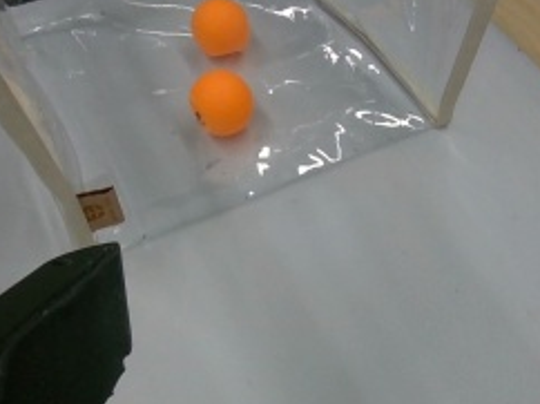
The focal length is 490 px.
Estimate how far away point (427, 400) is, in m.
0.244
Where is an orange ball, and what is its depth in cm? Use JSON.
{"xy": [222, 23], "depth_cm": 33.3}
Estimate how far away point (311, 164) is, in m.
0.314
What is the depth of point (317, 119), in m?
0.334
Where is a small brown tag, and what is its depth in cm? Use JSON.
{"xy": [99, 202], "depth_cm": 23.2}
